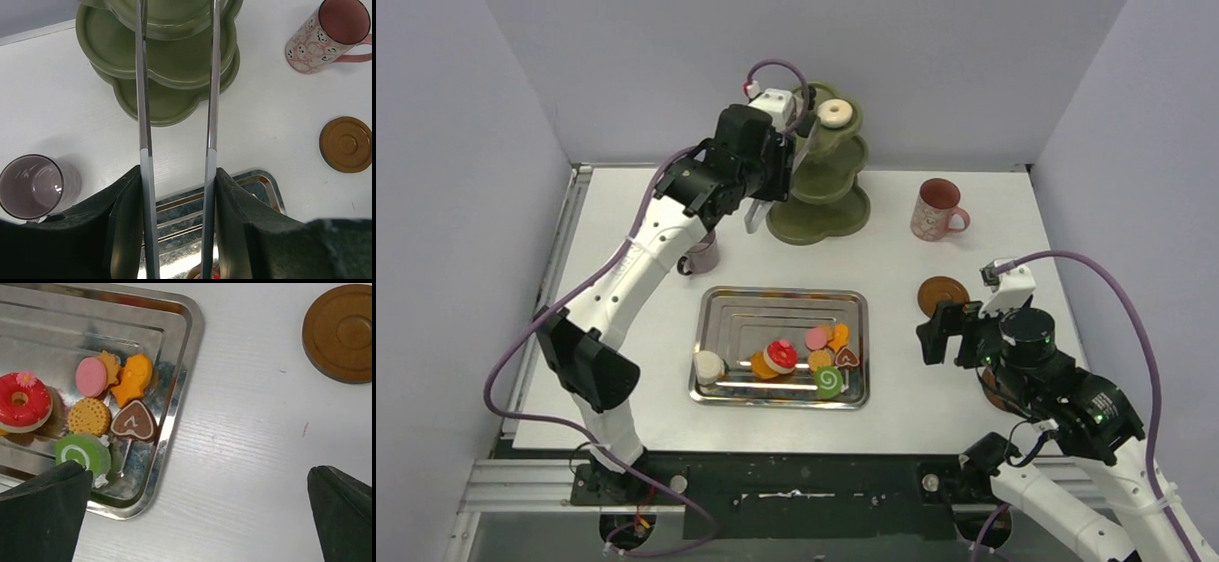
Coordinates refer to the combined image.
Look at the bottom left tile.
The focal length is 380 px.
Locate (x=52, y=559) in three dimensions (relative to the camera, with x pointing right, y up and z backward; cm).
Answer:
(-4.0, -4.2, -11.7)

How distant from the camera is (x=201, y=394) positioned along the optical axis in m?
0.416

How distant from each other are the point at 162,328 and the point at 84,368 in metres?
0.100

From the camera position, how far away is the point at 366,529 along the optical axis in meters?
0.097

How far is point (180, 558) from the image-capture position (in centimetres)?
38.4

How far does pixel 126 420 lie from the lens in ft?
1.363

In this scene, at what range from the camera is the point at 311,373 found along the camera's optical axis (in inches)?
15.58

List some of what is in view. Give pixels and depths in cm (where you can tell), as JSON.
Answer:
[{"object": "sweets", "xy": [89, 416], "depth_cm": 42.4}, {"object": "red donut", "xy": [17, 401], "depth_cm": 42.9}, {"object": "green roll", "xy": [81, 453]}]

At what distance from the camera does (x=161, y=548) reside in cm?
38.9

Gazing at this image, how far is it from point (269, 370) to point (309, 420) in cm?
6.9

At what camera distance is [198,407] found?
1.356ft

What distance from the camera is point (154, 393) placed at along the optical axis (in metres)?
0.425

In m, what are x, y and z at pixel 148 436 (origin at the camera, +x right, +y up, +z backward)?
(-0.039, -0.015, -0.409)

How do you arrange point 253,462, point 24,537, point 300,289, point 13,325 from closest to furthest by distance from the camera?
point 24,537
point 253,462
point 300,289
point 13,325

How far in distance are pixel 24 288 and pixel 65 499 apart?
45.0 centimetres

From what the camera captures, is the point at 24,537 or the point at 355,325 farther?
the point at 355,325

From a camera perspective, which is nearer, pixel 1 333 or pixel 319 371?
pixel 319 371

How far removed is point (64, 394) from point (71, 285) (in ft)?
0.454
